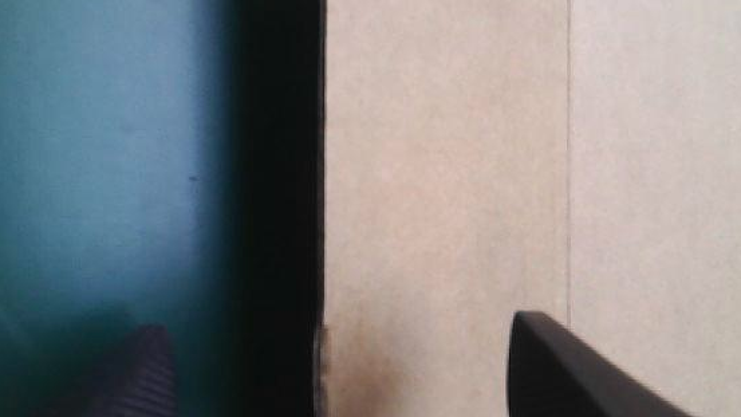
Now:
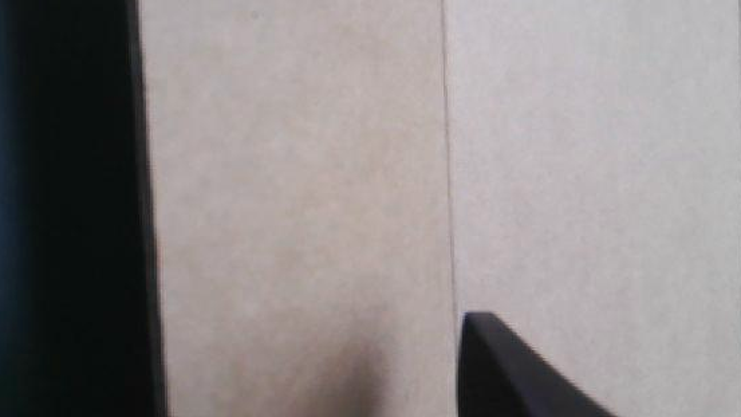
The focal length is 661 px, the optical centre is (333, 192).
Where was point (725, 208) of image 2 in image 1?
out of view
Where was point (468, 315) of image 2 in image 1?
on the gripper
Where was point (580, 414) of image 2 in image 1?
on the gripper
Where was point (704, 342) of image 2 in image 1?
out of view
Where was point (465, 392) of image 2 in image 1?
on the gripper
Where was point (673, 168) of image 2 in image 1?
out of view
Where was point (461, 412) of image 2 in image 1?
on the gripper
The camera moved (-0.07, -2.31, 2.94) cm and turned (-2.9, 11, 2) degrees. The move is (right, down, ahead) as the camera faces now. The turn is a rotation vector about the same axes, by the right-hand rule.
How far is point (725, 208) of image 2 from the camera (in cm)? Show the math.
Match in image 1: out of view, so can't triangulate
Depth ≈ 25.0 cm
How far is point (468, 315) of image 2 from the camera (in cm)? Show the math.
Match in image 1: it moves with the camera, so can't triangulate
Depth ≈ 11.6 cm
